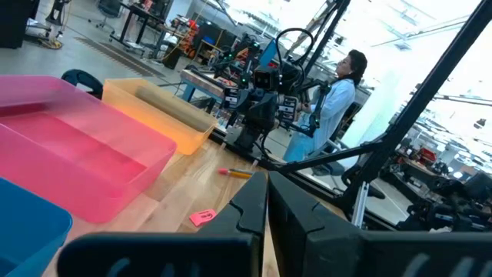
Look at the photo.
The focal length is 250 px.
Operator: If the gripper must move toward the red eraser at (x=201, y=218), should it shift left or right in this view?
Robot: left
Operator: I want a half-size crop that excludes the part of the blue bin at (x=34, y=220). Which half do I discard, left or right?
Robot: left
